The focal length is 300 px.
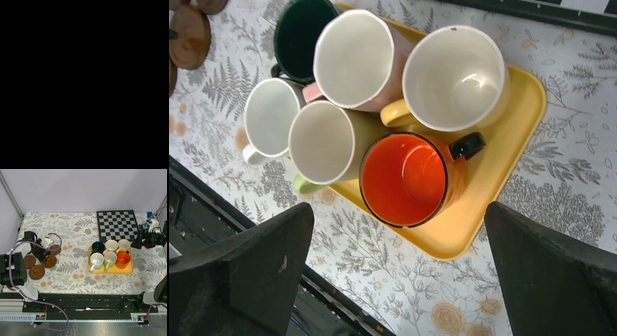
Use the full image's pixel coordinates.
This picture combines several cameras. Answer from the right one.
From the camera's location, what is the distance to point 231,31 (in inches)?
19.56

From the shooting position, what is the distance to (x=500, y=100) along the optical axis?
0.225 metres

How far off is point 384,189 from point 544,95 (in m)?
0.181

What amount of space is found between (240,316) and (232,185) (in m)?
0.488

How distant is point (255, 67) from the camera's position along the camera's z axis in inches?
18.73

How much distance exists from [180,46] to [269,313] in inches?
24.24

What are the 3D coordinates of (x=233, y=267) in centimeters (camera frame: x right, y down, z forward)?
(-4.2, 2.6, 8.1)

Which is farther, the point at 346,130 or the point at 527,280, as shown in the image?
the point at 346,130

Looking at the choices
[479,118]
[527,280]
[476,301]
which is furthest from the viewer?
[476,301]

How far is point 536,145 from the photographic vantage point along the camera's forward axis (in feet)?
0.986

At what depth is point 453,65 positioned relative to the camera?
294mm

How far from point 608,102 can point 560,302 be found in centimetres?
26.5

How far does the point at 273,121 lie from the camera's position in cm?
35.6

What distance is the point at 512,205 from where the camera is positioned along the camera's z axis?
31.4 centimetres

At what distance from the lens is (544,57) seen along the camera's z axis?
294 mm

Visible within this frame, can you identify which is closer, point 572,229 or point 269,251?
point 269,251

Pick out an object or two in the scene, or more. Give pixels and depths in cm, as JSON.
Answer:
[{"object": "orange cup", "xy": [410, 178], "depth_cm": 34.6}]

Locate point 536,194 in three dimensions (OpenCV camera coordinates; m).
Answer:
(0.146, 0.027, 0.303)
